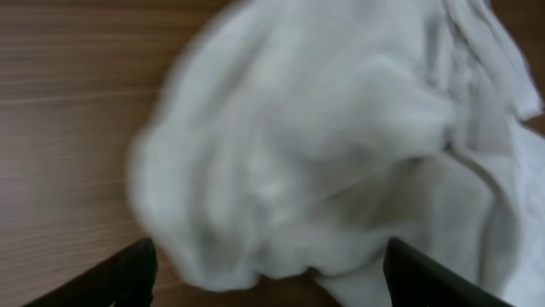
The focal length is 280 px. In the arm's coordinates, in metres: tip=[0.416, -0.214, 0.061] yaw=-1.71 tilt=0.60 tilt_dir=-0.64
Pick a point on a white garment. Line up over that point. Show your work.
White garment: pixel (334, 140)
Where the gripper would land: (234, 219)
Gap right in the picture ~ 0.063 m
Gap up in the picture ~ 0.049 m
Picture right, in the arm's axes = (cos(yaw), sin(yaw)) = (cos(-1.71), sin(-1.71)) = (-0.139, -0.990)
Picture up, in the arm's axes = (-sin(yaw), cos(yaw)) = (0.990, -0.139)
Move = gap right * picture right + gap up * picture up = 0.063 * (-0.139, -0.990) + 0.049 * (0.990, -0.139) = (0.040, -0.069) m
Goal = tip + move = (0.416, -0.214) + (0.040, -0.069) = (0.456, -0.283) m
Length of the move = sqrt(0.040**2 + (-0.069)**2) = 0.080 m
Lined up to begin with (within 0.02 m)? 0.080 >= 0.02, so no
